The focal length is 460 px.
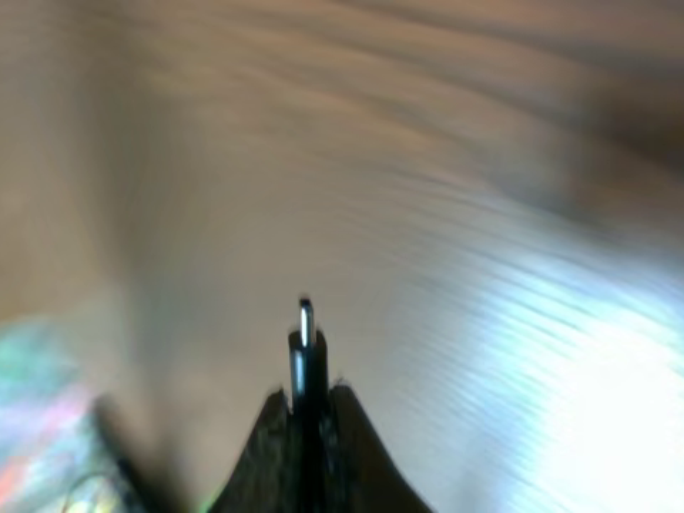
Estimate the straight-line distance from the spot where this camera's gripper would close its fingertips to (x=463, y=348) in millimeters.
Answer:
72

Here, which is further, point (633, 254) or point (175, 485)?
point (175, 485)

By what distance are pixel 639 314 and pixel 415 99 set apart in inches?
3.12

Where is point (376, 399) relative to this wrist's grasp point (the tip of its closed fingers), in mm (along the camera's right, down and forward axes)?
(23, 22, 90)

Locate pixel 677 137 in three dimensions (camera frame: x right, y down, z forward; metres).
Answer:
(0.067, -0.024, 0.099)

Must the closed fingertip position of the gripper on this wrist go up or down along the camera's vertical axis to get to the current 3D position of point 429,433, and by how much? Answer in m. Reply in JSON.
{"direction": "down", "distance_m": 0.029}

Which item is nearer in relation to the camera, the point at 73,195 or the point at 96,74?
the point at 96,74

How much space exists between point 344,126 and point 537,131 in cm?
6.5

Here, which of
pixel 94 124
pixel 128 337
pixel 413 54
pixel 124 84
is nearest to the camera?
pixel 413 54

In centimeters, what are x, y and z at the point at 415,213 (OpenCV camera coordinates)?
(2.3, -1.4, 14.8)

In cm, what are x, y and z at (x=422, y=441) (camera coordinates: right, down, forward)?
(2.9, 6.8, 17.2)

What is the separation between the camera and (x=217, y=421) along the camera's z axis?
305mm

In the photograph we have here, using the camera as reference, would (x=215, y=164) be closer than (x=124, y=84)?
Yes

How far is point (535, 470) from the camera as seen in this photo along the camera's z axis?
142 mm

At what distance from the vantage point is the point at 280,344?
224 mm

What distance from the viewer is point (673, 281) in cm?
10.6

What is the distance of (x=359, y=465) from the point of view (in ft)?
0.213

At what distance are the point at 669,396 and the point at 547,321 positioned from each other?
0.029 m

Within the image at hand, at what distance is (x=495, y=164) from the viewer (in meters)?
0.126

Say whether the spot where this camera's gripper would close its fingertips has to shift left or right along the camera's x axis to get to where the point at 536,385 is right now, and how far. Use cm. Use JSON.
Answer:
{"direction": "right", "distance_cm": 6.3}

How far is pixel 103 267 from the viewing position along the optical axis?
1.326ft

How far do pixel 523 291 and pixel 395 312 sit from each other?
0.158ft

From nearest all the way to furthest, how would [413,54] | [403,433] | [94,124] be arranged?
[413,54]
[403,433]
[94,124]

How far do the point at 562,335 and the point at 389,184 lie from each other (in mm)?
66

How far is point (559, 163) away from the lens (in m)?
0.115

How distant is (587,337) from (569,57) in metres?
0.067

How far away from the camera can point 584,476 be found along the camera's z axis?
0.432ft
